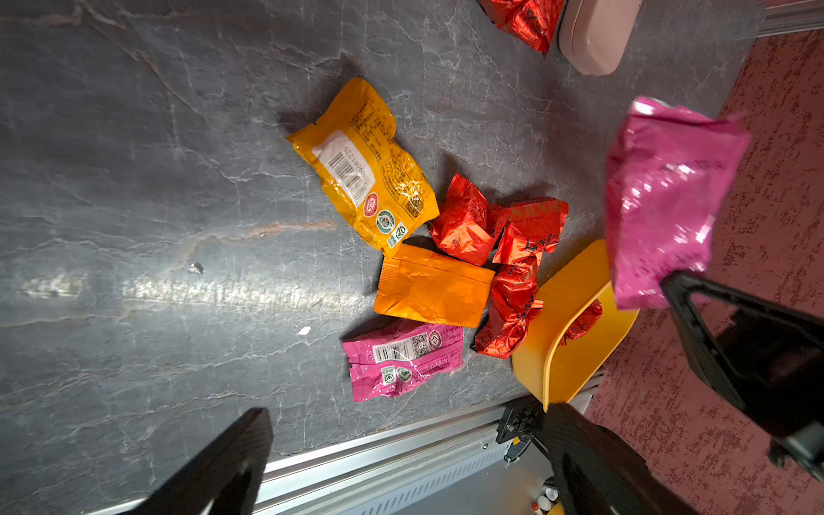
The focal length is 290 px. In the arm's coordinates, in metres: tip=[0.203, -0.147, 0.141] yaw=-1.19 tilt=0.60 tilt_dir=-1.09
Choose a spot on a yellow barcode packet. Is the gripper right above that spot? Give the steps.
Yellow barcode packet: at (376, 186)
Where the gripper would land: (298, 266)
Error right in the image ≈ 0.047 m
Error up in the image ≈ 0.049 m
Image right, in the arm's axes = (cos(yaw), sin(yaw)) = (cos(-1.19), sin(-1.19)) = (0.372, -0.928)
Image up, in the arm's axes = (-sin(yaw), cos(yaw)) = (0.928, 0.372)
Move = error right * image right + error up * image up = 0.047 * (0.372, -0.928) + 0.049 * (0.928, 0.372) = (0.063, -0.025) m
New position = tip + move = (0.203, -0.147) + (0.063, -0.025) = (0.266, -0.172) m
Length of the move = sqrt(0.063^2 + (-0.025)^2) = 0.068 m
Lined up (within 0.02 m)? 0.068 >= 0.02, so no
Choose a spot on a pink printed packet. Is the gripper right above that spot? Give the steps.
Pink printed packet: at (399, 355)
Where the gripper would land: (298, 266)
Error right in the image ≈ 0.059 m
Error up in the image ≈ -0.078 m
Image right, in the arm's axes = (cos(yaw), sin(yaw)) = (cos(-1.19), sin(-1.19)) = (0.372, -0.928)
Image up, in the arm's axes = (-sin(yaw), cos(yaw)) = (0.928, 0.372)
Move = error right * image right + error up * image up = 0.059 * (0.372, -0.928) + (-0.078) * (0.928, 0.372) = (-0.050, -0.084) m
New position = tip + move = (0.203, -0.147) + (-0.050, -0.084) = (0.153, -0.231) m
Length of the move = sqrt((-0.050)^2 + (-0.084)^2) = 0.098 m
Lined up (within 0.02 m)? 0.098 >= 0.02, so no
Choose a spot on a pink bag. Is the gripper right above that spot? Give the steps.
Pink bag: at (676, 152)
Where the gripper would land: (298, 266)
Error right in the image ≈ 0.186 m
Error up in the image ≈ 0.069 m
Image right, in the arm's axes = (cos(yaw), sin(yaw)) = (cos(-1.19), sin(-1.19)) = (0.372, -0.928)
Image up, in the arm's axes = (-sin(yaw), cos(yaw)) = (0.928, 0.372)
Move = error right * image right + error up * image up = 0.186 * (0.372, -0.928) + 0.069 * (0.928, 0.372) = (0.133, -0.147) m
New position = tip + move = (0.203, -0.147) + (0.133, -0.147) = (0.336, -0.294) m
Length of the move = sqrt(0.133^2 + (-0.147)^2) = 0.198 m
Lined up (within 0.02 m)? 0.198 >= 0.02, so no
